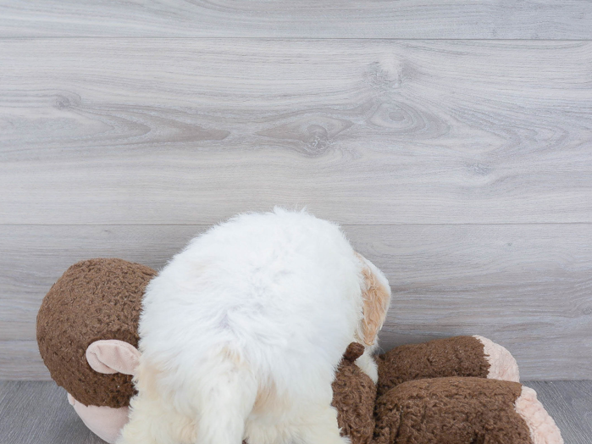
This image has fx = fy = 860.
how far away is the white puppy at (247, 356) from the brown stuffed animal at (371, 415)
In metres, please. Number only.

0.166

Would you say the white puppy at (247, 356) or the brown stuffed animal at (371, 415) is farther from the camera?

brown stuffed animal

